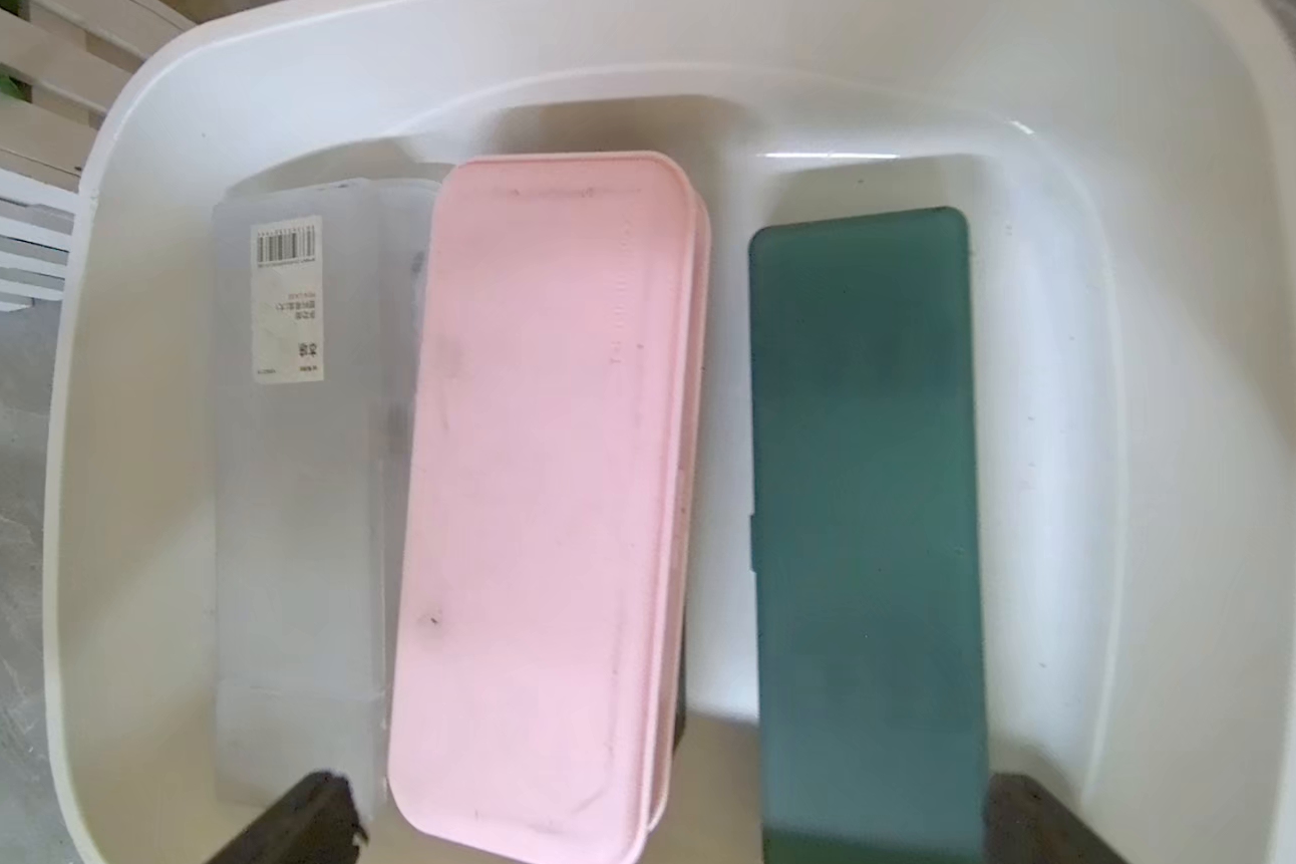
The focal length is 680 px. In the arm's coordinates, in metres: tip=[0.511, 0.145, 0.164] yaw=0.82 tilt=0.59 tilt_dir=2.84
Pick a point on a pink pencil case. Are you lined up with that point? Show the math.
Pink pencil case: at (558, 398)
Going straight down, the gripper lands at: (763, 620)
Offset right in the image ≈ -0.059 m
Offset up in the image ≈ 0.065 m
Image right, in the arm's axes = (cos(yaw), sin(yaw)) = (cos(0.82), sin(0.82)) = (0.682, 0.731)
Image up, in the arm's axes = (-sin(yaw), cos(yaw)) = (-0.731, 0.682)
Move = offset right · image right + offset up · image up = -0.059 · (0.682, 0.731) + 0.065 · (-0.731, 0.682) = (-0.088, 0.001) m
Goal = tip + move = (0.511, 0.145) + (-0.088, 0.001) = (0.423, 0.146) m
Distance to move = √((-0.088)² + 0.001²) = 0.088 m
Lined up (within 0.02 m)? 0.088 ≥ 0.02, so no
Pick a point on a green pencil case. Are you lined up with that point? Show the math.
Green pencil case: at (859, 289)
Going straight down, the gripper lands at: (763, 620)
Offset right in the image ≈ 0.031 m
Offset up in the image ≈ 0.099 m
Image right, in the arm's axes = (cos(yaw), sin(yaw)) = (cos(0.82), sin(0.82)) = (0.682, 0.731)
Image up, in the arm's axes = (-sin(yaw), cos(yaw)) = (-0.731, 0.682)
Move = offset right · image right + offset up · image up = 0.031 · (0.682, 0.731) + 0.099 · (-0.731, 0.682) = (-0.051, 0.090) m
Goal = tip + move = (0.511, 0.145) + (-0.051, 0.090) = (0.460, 0.235) m
Distance to move = √((-0.051)² + 0.090²) = 0.103 m
Lined up (within 0.02 m)? 0.103 ≥ 0.02, so no
